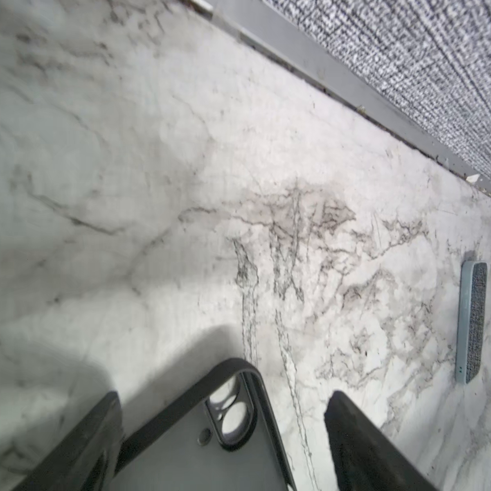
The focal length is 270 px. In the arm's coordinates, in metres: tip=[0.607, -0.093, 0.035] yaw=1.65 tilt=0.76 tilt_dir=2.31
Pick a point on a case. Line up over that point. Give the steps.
Case: pixel (200, 463)
Where the gripper would land: (185, 384)
Error right in the image ≈ 0.006 m
Error up in the image ≈ -0.033 m
Image right, in the arm's axes = (cos(yaw), sin(yaw)) = (cos(1.65), sin(1.65)) = (-0.079, 0.997)
Image up, in the arm's axes = (-sin(yaw), cos(yaw)) = (-0.997, -0.079)
Move = error right × image right + error up × image up = 0.006 × (-0.079, 0.997) + (-0.033) × (-0.997, -0.079) = (0.032, 0.009) m
Goal = tip + move = (0.607, -0.093) + (0.032, 0.009) = (0.639, -0.084) m
Length of the move = √(0.032² + 0.009²) = 0.033 m
Lined up before moving (within 0.02 m)? 0.033 ≥ 0.02, so no
